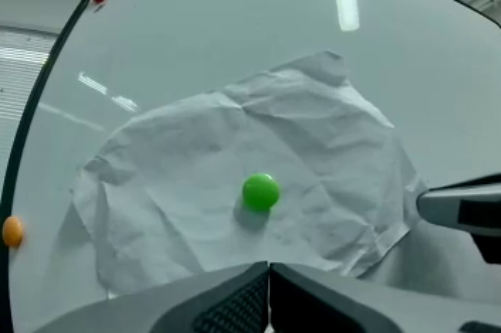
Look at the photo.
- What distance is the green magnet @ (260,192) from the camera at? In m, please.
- 0.166 m
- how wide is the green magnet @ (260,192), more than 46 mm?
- nope
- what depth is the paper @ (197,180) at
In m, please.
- 0.172 m
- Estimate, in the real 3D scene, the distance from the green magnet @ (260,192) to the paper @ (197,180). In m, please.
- 0.053 m
